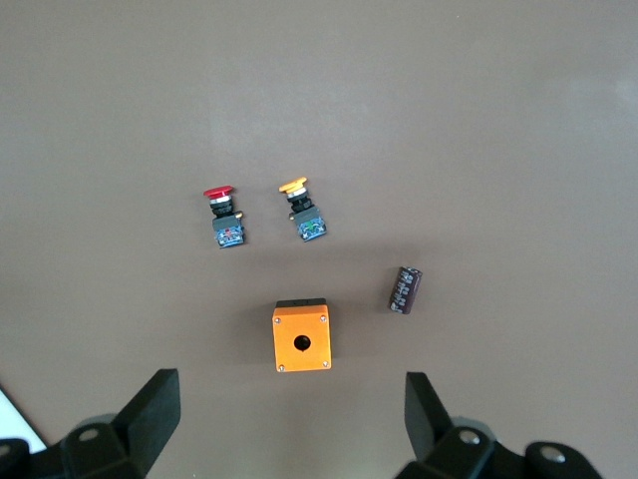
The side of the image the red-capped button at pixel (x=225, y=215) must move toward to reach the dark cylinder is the right.
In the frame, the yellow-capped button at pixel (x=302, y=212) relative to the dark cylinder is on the left.
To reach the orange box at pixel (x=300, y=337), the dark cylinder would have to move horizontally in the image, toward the left.
